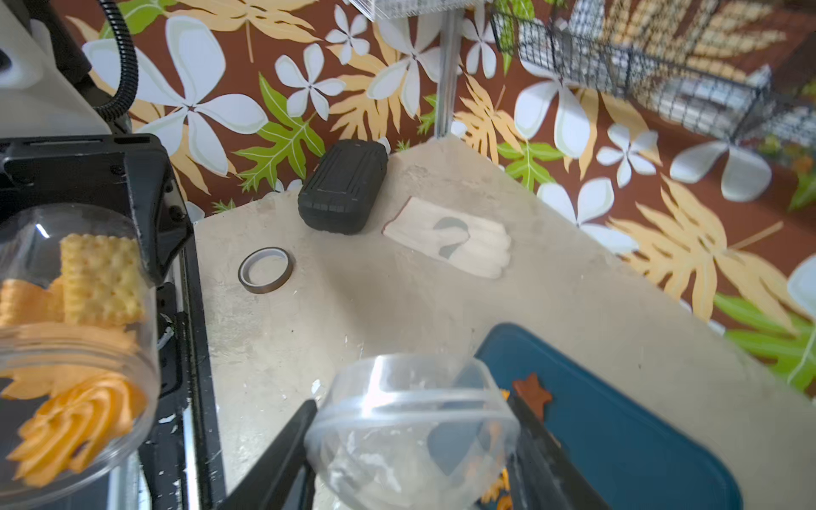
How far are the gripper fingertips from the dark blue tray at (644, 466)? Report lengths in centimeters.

Approximately 42 centimeters

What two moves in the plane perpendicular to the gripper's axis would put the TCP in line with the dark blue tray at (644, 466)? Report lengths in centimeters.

Right by 28 centimeters and down by 27 centimeters

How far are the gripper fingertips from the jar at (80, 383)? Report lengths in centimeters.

Approximately 13 centimeters

